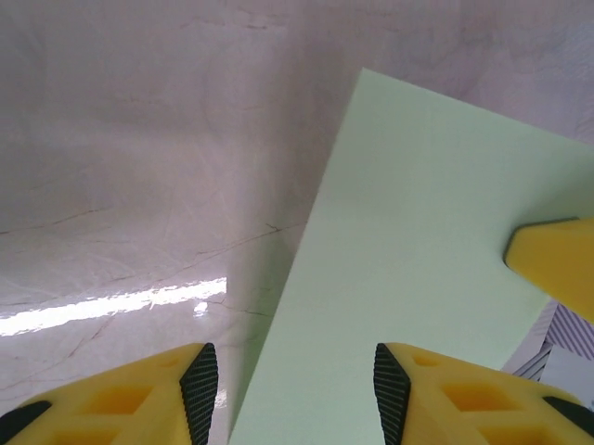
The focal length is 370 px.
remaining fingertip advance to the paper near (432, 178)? 51 millimetres
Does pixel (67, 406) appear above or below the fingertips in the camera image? below
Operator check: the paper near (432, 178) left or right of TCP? right
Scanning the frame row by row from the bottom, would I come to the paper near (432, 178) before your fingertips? no
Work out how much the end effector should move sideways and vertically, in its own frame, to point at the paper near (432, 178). right 47 millimetres / up 32 millimetres
